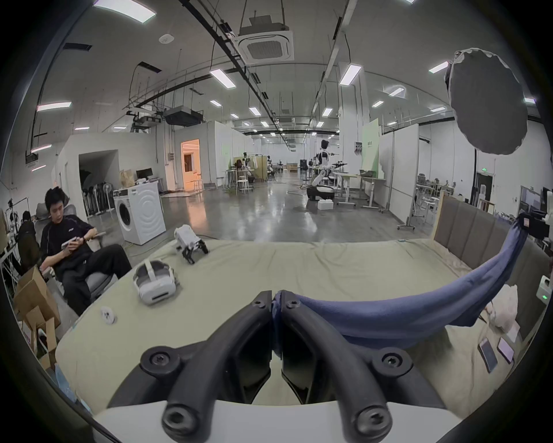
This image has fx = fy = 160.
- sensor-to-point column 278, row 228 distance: 8 ft
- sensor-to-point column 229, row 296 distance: 2 ft
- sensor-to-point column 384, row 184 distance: 10 ft
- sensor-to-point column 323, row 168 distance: 12 ft
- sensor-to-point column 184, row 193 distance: 18 ft
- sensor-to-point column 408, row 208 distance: 7 ft
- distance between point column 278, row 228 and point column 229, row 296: 6 ft
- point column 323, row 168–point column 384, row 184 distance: 5 ft
